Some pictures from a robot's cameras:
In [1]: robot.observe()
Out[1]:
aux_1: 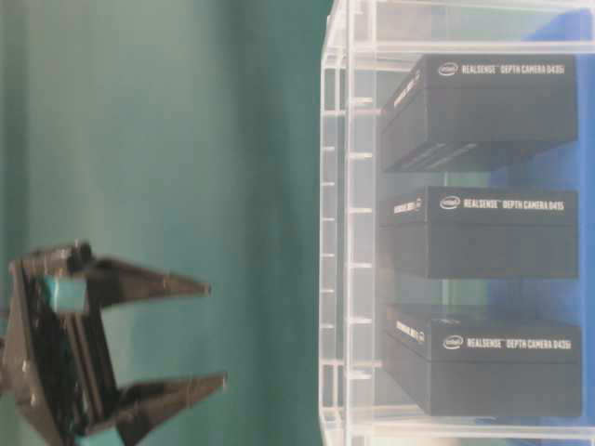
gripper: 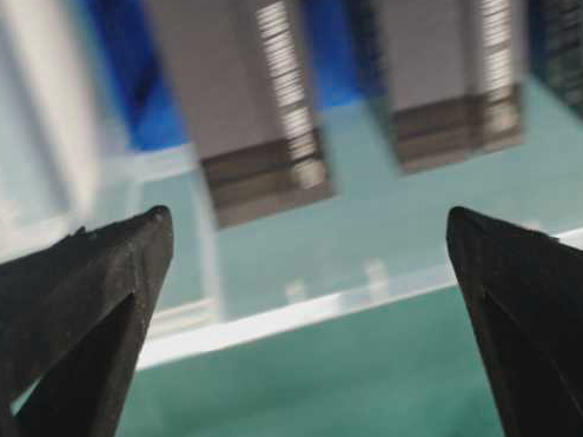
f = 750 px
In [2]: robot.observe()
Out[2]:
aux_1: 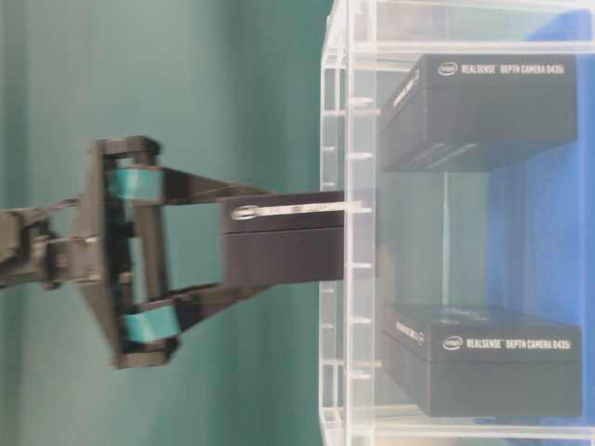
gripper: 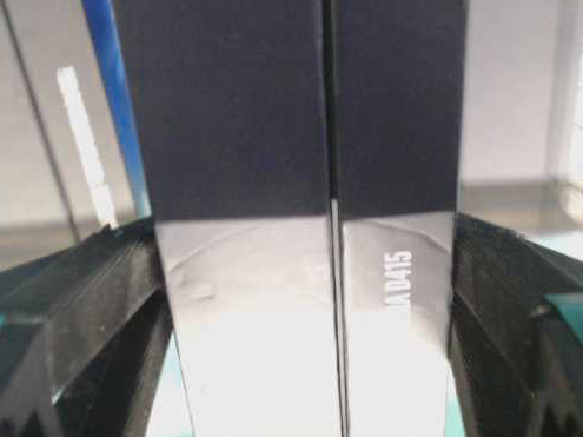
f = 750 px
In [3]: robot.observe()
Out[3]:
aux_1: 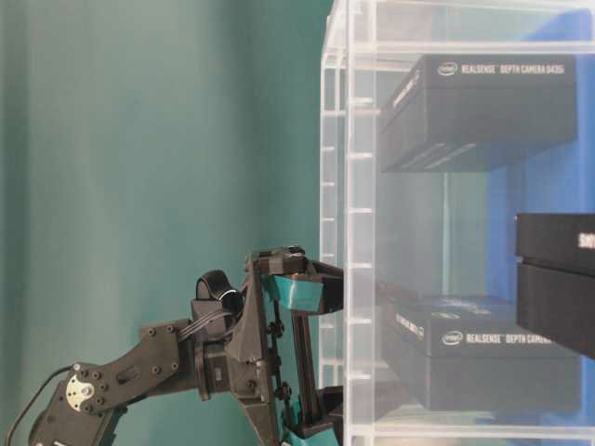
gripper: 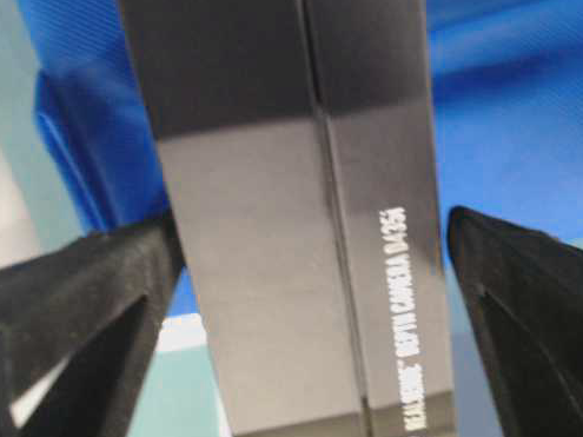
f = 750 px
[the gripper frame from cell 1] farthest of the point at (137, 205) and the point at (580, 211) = point at (137, 205)
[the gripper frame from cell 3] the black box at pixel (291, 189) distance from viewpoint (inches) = 5.5
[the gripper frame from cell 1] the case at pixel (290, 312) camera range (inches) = 10.8
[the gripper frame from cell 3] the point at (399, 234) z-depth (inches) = 5.8
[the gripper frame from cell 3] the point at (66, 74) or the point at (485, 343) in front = point at (485, 343)
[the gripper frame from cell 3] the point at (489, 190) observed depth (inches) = 9.7
